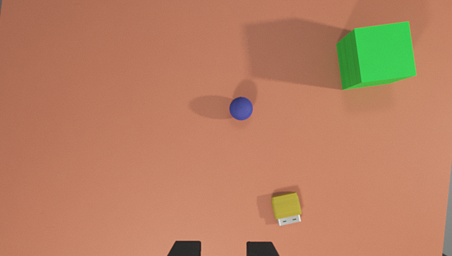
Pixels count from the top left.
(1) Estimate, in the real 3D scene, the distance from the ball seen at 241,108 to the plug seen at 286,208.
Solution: 13.9 cm.
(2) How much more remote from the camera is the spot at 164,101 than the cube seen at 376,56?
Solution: 6.4 cm.
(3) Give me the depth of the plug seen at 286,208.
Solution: 39.8 cm.
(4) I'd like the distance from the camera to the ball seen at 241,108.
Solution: 38.2 cm.
